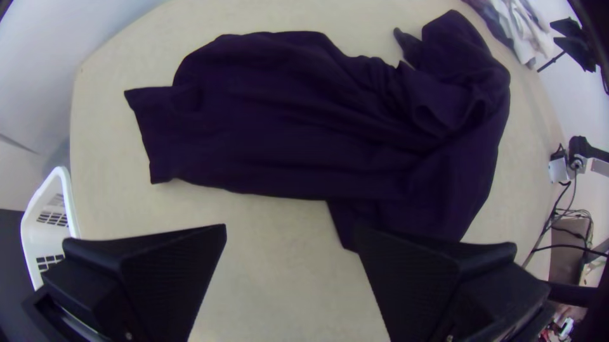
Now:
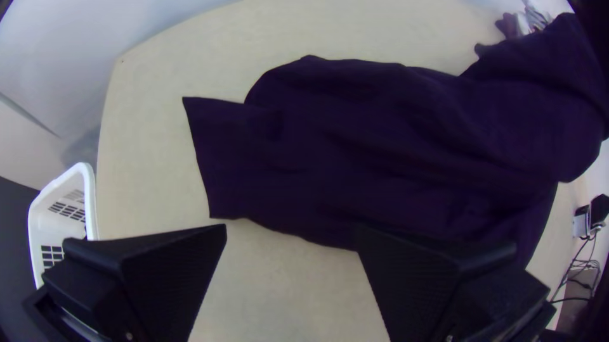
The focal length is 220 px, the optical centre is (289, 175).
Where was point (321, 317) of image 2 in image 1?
[257, 264]
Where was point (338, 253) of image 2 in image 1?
[261, 201]
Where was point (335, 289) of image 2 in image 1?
[264, 236]
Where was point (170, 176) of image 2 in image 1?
[124, 159]
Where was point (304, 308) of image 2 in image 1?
[239, 257]
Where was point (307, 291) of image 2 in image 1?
[239, 240]
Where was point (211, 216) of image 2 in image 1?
[152, 182]
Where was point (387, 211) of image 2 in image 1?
[295, 155]
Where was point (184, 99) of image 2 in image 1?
[126, 92]
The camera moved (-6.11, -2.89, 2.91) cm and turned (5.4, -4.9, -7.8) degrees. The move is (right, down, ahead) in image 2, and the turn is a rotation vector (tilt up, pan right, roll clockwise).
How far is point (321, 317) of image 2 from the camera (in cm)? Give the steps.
In image 1: (257, 264)
Lens distortion: too large to triangulate
Depth ≈ 17.9 cm
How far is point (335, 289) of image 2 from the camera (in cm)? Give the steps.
In image 1: (264, 236)
Lens distortion: too large to triangulate
Depth ≈ 18.6 cm
